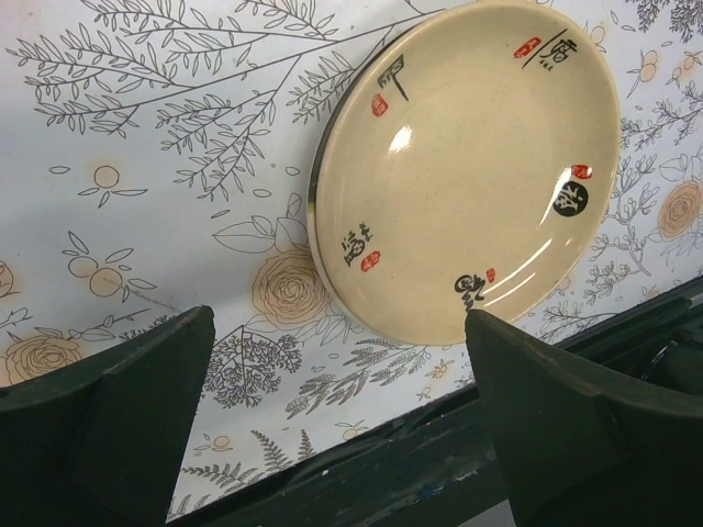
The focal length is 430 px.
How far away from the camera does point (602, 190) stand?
21.2 centimetres

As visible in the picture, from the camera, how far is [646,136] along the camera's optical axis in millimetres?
243

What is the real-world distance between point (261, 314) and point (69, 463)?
0.13 metres

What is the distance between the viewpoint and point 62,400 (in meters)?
0.07

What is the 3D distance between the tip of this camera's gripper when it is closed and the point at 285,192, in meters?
0.06

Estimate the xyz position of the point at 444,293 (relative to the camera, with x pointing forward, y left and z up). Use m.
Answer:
(0.217, -0.051, -0.013)

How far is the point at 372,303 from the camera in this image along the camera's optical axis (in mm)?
196

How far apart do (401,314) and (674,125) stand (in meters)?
0.20

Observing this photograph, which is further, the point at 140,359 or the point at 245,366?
the point at 245,366

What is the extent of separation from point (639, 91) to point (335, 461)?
269mm

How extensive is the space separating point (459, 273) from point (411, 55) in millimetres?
107

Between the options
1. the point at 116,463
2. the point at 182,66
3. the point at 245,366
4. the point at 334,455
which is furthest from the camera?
the point at 334,455

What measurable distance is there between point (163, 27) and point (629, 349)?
1.176ft

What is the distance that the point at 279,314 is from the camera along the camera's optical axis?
20.2 centimetres

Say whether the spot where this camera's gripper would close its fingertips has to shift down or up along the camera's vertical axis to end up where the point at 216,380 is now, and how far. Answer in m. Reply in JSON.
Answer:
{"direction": "down", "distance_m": 0.036}

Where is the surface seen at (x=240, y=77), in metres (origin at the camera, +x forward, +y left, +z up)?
(0.158, 0.038, 0.070)

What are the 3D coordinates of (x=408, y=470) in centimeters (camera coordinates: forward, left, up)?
(28.5, -4.3, -13.5)

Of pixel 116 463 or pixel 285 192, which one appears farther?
pixel 285 192

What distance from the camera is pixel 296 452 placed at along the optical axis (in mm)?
240

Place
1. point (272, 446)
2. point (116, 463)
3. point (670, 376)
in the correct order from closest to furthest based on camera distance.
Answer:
point (116, 463), point (272, 446), point (670, 376)

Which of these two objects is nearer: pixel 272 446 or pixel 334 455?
pixel 272 446

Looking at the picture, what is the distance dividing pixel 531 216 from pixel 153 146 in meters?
0.18

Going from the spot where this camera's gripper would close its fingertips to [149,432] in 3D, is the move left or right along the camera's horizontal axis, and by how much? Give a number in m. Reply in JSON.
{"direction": "left", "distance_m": 0.045}

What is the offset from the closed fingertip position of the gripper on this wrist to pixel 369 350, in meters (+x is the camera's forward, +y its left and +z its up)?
(0.081, -0.016, -0.026)

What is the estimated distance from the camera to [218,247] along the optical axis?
180 millimetres

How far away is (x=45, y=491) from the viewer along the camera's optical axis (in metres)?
0.07

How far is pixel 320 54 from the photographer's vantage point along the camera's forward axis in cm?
16.5
